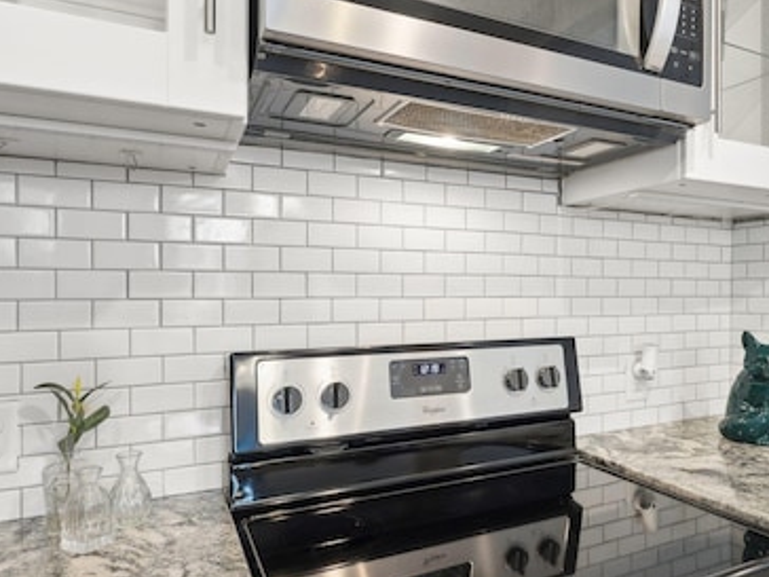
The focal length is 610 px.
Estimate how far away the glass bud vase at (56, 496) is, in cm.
95.3
